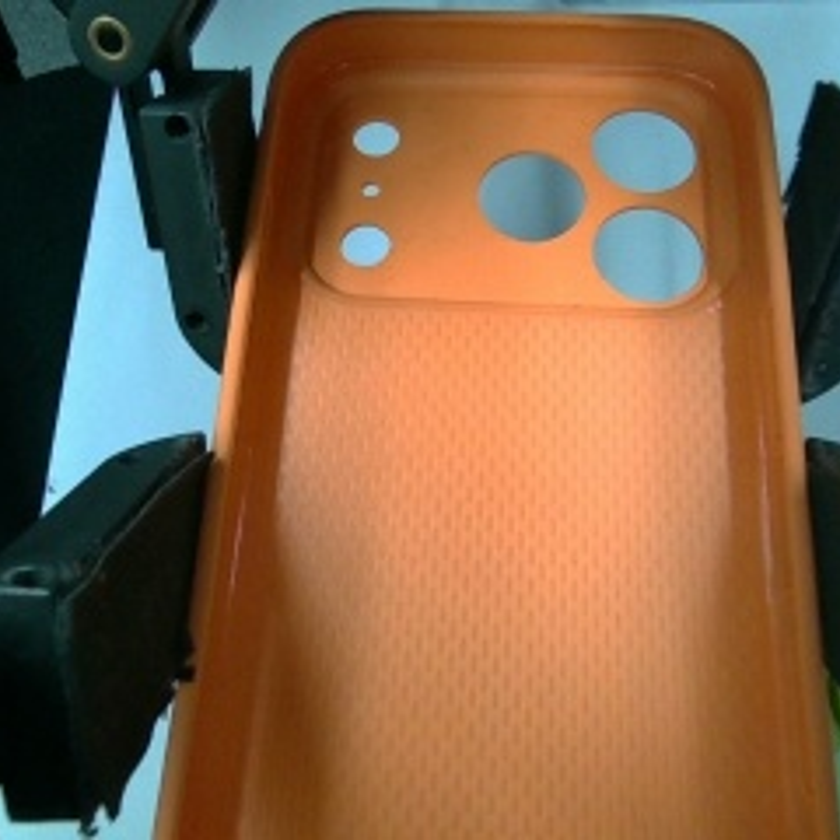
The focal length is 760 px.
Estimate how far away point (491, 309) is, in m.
0.097
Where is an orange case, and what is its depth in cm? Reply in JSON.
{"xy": [509, 645], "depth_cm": 8.6}
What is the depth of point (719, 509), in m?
0.089
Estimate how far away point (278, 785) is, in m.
0.082
